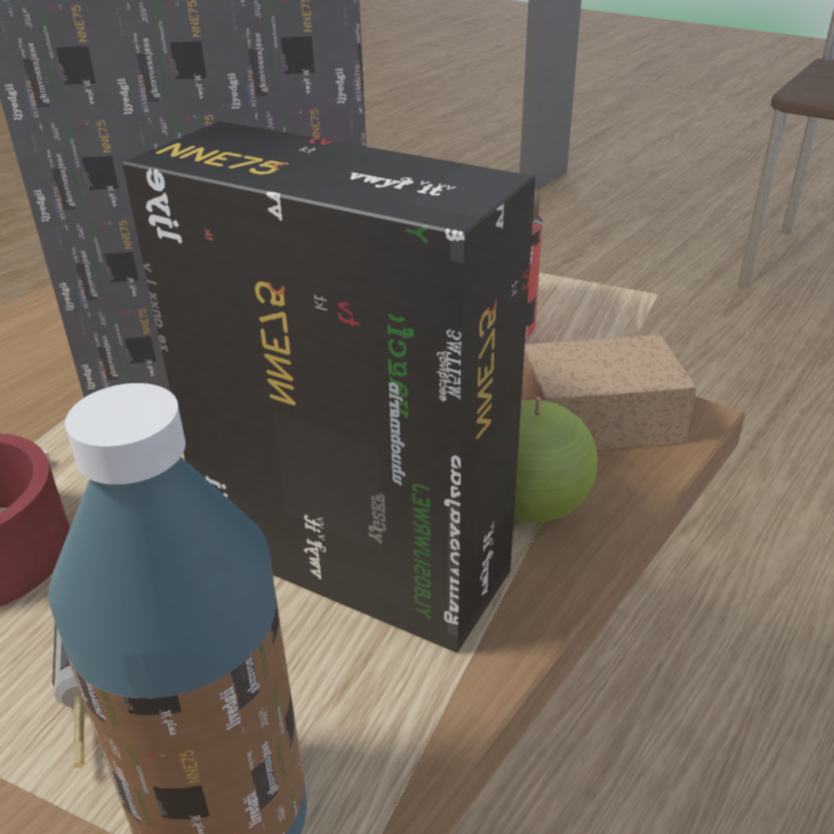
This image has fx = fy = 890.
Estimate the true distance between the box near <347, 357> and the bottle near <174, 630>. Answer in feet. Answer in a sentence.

It's about 0.5 feet.

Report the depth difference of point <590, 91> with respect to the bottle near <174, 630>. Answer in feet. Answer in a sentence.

Point <590, 91> is 11.1 feet farther back.

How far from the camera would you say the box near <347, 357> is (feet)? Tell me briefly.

Looks like 1.2 feet.

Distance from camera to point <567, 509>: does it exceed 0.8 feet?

Yes.

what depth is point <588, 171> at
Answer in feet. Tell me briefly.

About 9.5 feet from the camera.

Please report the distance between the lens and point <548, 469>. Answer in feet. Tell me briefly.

Looks like 1.5 feet.

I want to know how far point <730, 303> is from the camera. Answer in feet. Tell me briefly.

Roughly 7.0 feet from the viewpoint.

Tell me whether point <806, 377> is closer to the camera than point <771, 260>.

Yes.

